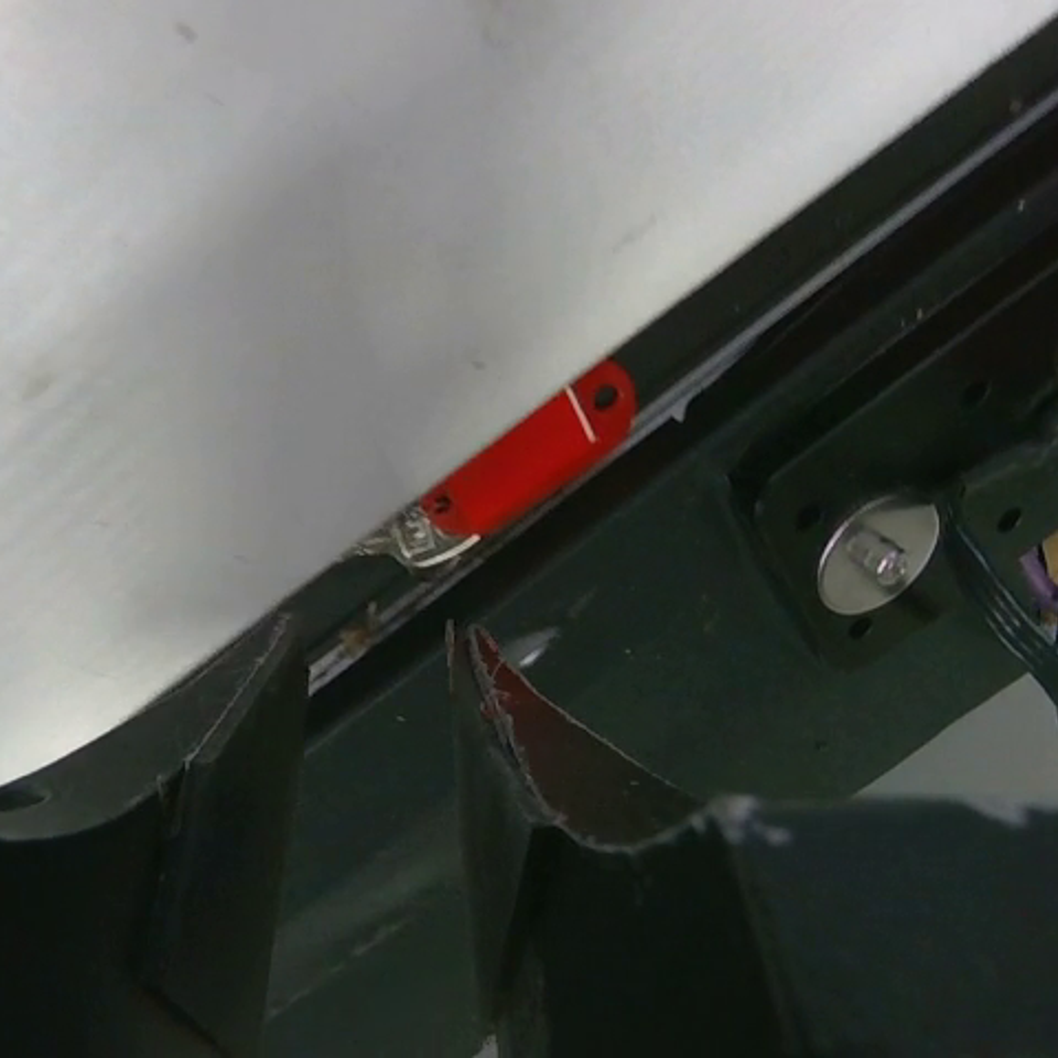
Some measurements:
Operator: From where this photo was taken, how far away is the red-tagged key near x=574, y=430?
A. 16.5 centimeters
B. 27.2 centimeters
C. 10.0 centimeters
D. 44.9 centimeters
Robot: A
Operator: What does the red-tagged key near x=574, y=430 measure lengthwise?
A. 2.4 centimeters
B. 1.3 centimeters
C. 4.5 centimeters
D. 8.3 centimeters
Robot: C
